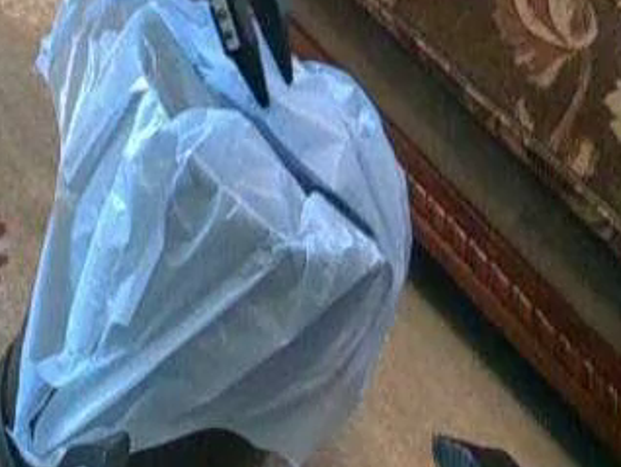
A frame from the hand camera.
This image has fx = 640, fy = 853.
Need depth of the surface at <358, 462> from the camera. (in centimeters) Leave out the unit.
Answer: 72.0
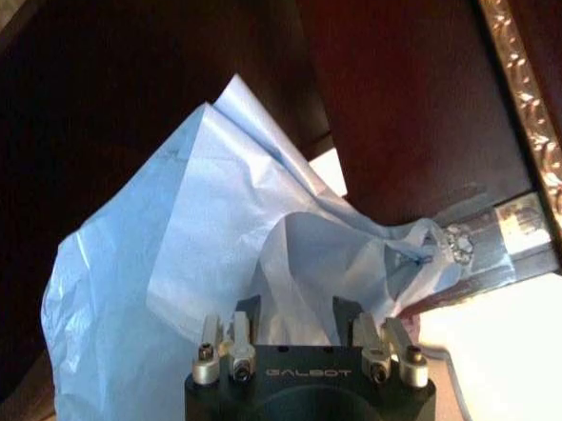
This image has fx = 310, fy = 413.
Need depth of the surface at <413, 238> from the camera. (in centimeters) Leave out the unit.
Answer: 23.8
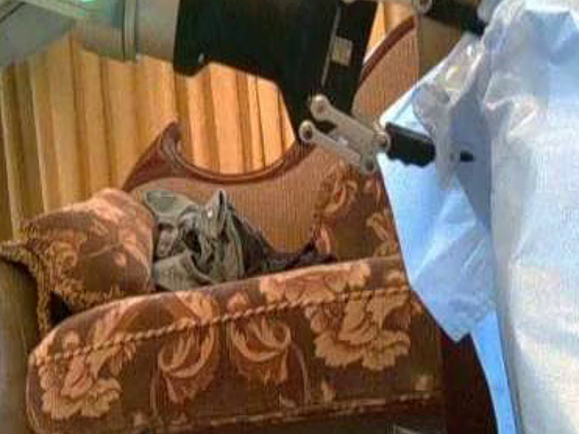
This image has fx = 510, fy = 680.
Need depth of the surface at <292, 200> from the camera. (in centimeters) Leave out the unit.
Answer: 192.9
